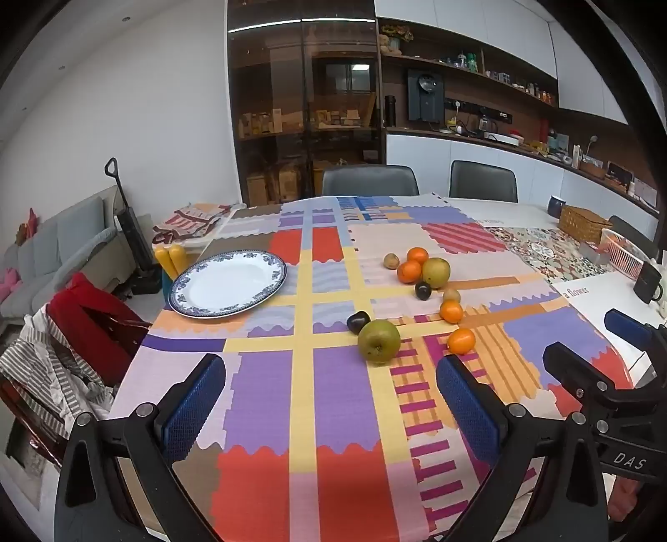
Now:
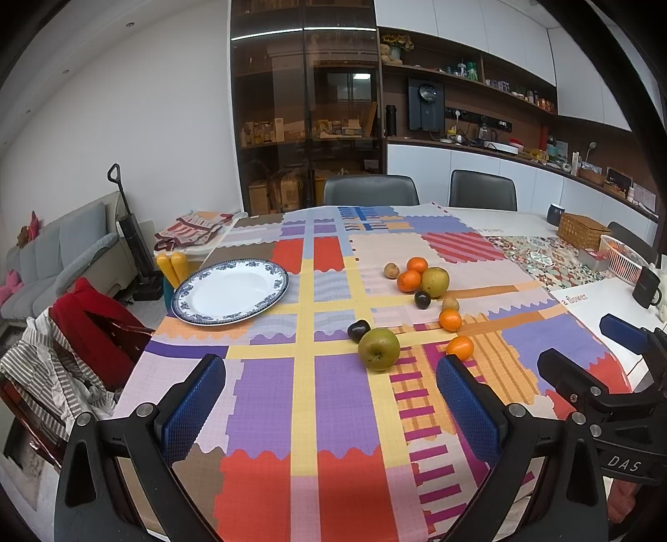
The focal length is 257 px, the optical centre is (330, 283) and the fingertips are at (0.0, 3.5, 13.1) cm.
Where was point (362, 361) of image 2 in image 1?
[362, 353]
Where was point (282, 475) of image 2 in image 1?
[281, 471]
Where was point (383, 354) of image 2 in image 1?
[383, 346]
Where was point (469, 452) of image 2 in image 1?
[470, 449]
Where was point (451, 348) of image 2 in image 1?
[452, 341]
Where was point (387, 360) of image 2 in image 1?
[387, 352]
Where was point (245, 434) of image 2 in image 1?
[243, 429]
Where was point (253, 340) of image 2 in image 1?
[250, 332]
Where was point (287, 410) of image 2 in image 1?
[285, 405]
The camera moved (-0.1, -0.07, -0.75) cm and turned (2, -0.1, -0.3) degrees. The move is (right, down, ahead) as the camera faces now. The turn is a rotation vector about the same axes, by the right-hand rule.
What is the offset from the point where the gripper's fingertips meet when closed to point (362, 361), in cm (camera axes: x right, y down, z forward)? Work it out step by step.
In image 1: (362, 353)
Lens distortion: small
Corrected for the turn = (362, 353) rotated by (-2, 0.1, 0.3) degrees = (362, 363)
Shift in y = 363 - 361 = 2 px, too small to triangulate
Estimated depth ≈ 27.7 cm
Right of the camera ≈ 3.6 cm
Down from the camera ≈ 8.7 cm
Offset = (right, down, depth) - fingertips = (3.6, 8.7, 27.7) - (0.0, 3.5, 13.1) = (3.6, 5.2, 14.6) cm
Is that point where the fingertips would close? no
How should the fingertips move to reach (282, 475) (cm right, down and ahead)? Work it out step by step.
In image 1: (281, 471)
Lens distortion: too large to triangulate
Estimated depth ≈ 18.3 cm
Right of the camera ≈ -4.4 cm
Down from the camera ≈ 17.4 cm
Offset = (right, down, depth) - fingertips = (-4.4, 17.4, 18.3) - (0.0, 3.5, 13.1) = (-4.4, 13.9, 5.2) cm
Is that point where the fingertips would close? no
